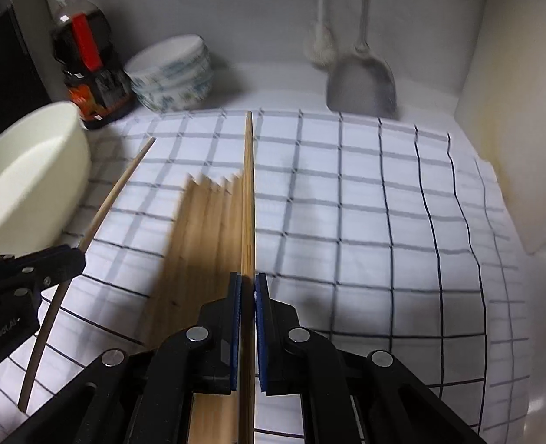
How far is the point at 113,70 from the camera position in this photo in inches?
12.00

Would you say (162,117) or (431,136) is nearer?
(431,136)

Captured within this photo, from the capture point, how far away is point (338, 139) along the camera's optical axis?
28.4cm

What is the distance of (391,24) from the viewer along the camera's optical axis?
0.278m

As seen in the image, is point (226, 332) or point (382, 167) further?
point (382, 167)

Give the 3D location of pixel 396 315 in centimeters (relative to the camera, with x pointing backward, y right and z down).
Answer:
(-18.0, 9.5, 7.0)

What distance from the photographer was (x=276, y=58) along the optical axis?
1.164ft

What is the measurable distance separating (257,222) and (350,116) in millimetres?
171

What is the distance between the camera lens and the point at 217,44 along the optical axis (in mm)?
340

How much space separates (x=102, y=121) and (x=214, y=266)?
325 mm

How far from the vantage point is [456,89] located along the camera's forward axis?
327 millimetres

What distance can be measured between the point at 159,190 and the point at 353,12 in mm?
345

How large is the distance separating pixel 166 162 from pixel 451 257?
0.311 m

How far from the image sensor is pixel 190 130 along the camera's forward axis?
0.299m

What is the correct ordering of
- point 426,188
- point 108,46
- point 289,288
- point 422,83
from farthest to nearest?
point 422,83, point 108,46, point 426,188, point 289,288

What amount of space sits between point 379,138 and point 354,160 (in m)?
0.046

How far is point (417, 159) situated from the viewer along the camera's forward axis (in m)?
0.268

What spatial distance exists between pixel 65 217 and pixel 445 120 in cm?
54.8

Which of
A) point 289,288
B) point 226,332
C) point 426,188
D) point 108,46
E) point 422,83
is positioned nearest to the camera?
point 226,332

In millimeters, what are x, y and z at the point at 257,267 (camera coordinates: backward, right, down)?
(-208, -12, 36)

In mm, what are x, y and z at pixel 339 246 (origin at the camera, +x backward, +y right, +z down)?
(-217, 55, 21)

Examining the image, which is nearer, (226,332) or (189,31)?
(226,332)

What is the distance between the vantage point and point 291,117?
29.4cm
